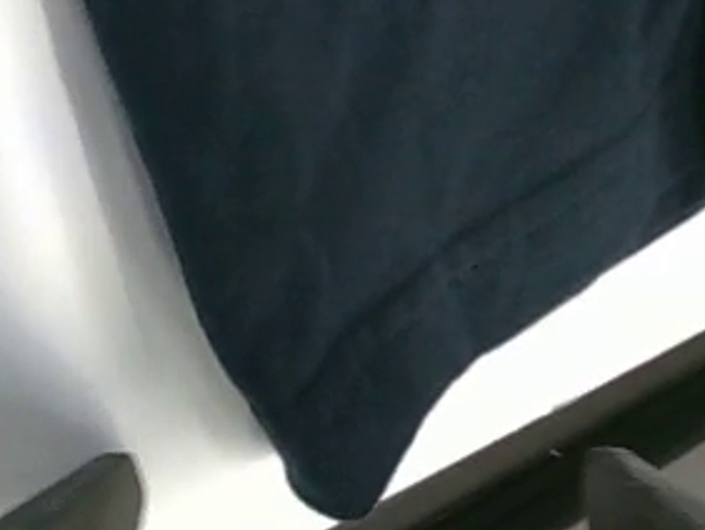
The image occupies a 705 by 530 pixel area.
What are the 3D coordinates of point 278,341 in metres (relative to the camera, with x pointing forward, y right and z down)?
(0.156, -0.012, 0.012)

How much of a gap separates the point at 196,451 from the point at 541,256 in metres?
0.076

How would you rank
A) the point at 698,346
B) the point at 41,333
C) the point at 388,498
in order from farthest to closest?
the point at 698,346
the point at 388,498
the point at 41,333

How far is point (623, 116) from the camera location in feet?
0.633

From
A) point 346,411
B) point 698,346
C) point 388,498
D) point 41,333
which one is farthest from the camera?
point 698,346

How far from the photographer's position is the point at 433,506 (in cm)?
20.7

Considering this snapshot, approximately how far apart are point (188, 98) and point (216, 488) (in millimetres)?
67

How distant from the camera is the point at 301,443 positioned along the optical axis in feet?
0.531

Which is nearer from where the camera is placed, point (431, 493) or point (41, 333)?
point (41, 333)

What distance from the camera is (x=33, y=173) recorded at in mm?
129

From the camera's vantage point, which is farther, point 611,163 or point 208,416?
point 611,163

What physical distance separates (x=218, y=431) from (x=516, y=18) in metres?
0.088

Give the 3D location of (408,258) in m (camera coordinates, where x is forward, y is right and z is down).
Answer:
(0.168, 0.009, -0.001)

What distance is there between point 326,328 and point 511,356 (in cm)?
5.6

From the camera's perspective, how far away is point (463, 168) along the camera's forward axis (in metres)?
0.172

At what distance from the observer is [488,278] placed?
180 mm

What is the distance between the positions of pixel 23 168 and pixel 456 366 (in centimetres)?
8.5

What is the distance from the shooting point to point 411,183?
0.164 m

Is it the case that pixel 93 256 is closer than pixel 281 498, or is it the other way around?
pixel 93 256

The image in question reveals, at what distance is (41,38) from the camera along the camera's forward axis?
0.125m

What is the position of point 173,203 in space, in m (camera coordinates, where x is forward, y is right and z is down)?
(0.139, -0.026, -0.009)

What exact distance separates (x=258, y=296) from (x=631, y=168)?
0.088m

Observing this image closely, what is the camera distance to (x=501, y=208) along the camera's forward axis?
0.591 feet
